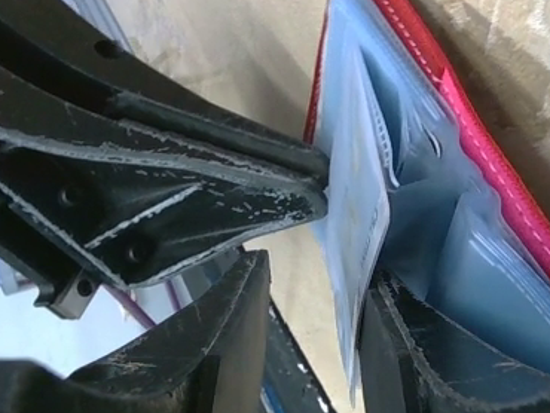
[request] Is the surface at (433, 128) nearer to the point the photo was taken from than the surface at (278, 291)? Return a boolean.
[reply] true
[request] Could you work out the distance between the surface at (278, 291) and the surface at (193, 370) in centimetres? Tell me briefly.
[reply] roughly 21.0 centimetres
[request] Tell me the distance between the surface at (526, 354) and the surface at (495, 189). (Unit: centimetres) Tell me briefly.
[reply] Best guess: 3.1 centimetres.
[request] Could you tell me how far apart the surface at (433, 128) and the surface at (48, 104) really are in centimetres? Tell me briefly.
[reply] 10.3 centimetres
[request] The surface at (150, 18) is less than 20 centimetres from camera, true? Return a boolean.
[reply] false
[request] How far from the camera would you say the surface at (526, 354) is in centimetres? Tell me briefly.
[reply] It's about 10.3 centimetres away.
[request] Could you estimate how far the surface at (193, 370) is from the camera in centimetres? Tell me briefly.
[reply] The depth is 7.5 centimetres.
